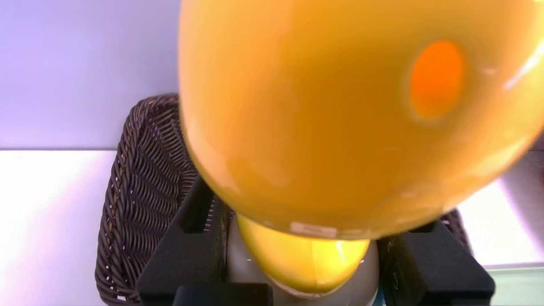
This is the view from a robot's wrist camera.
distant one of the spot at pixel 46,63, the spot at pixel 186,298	The spot at pixel 46,63
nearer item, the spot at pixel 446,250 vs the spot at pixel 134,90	The spot at pixel 446,250
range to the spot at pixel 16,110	31.5 centimetres
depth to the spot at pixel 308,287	8.2 centimetres
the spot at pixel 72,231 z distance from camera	31.9 centimetres
